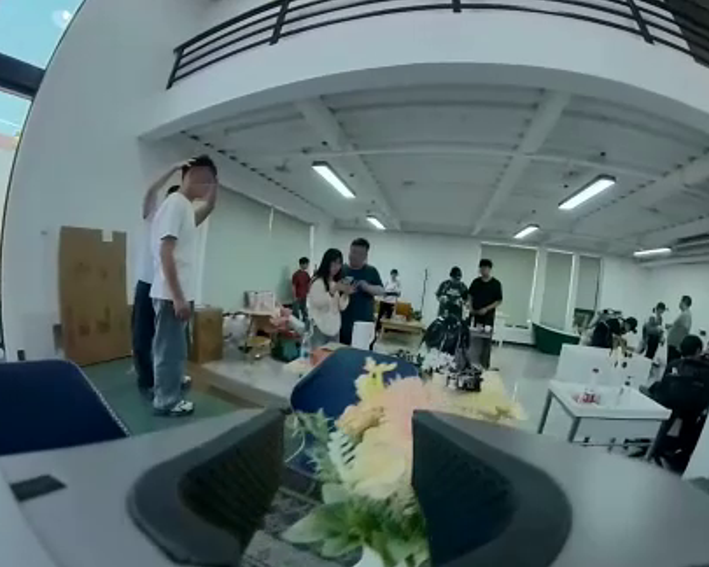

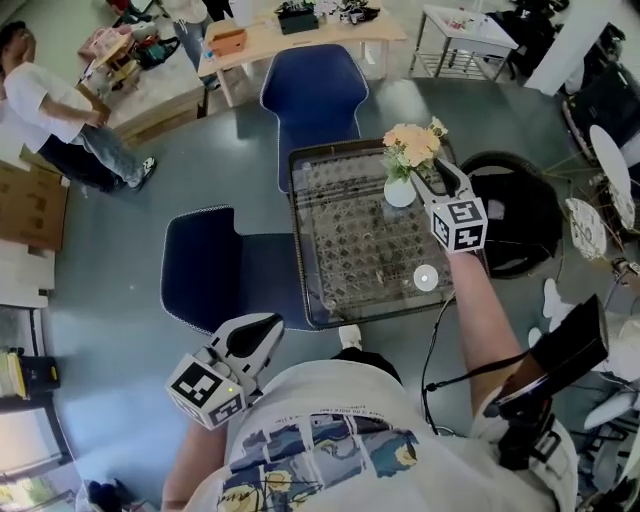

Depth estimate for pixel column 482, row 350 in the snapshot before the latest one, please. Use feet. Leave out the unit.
13.0

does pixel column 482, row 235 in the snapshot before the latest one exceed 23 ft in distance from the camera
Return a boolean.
false

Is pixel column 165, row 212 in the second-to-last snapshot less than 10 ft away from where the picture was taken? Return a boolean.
true

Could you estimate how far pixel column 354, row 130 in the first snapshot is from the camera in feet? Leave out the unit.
8.7

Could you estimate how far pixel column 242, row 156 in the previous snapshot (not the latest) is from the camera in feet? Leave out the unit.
11.5

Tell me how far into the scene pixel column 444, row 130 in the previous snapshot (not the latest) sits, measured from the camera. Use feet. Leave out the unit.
8.0

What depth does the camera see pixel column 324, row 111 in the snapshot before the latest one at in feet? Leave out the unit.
7.4

